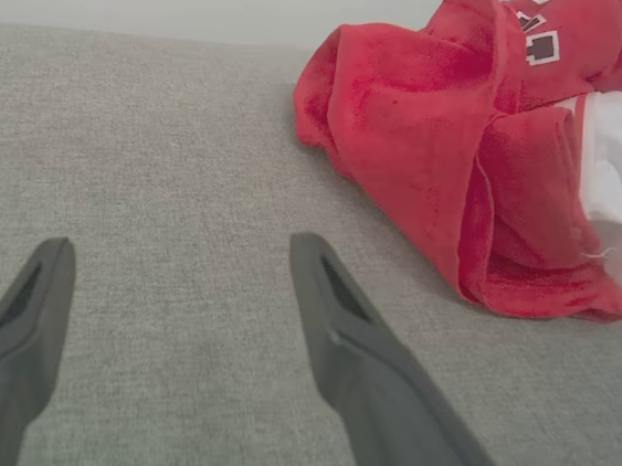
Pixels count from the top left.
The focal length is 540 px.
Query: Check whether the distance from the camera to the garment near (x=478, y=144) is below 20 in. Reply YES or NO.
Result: YES
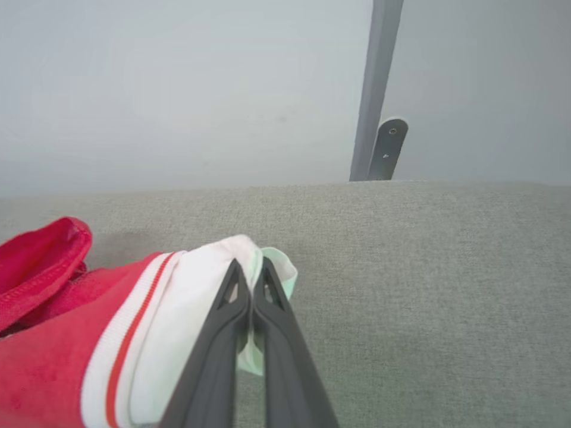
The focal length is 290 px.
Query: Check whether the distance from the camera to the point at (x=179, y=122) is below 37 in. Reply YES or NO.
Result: YES
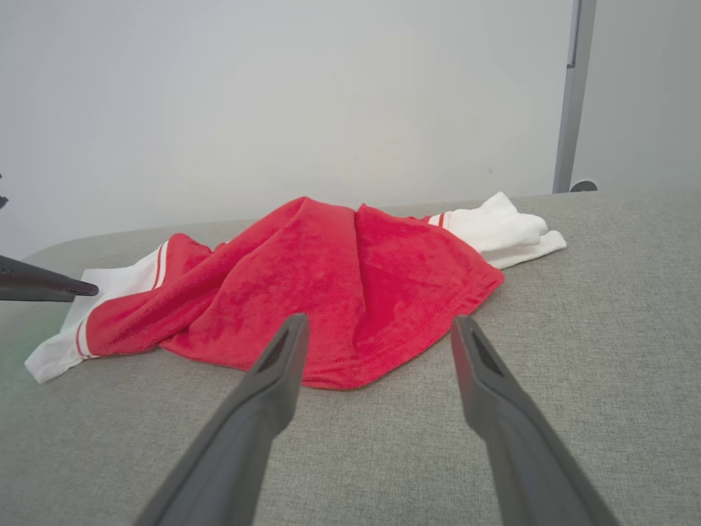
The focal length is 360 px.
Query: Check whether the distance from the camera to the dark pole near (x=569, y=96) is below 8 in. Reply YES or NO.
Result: NO
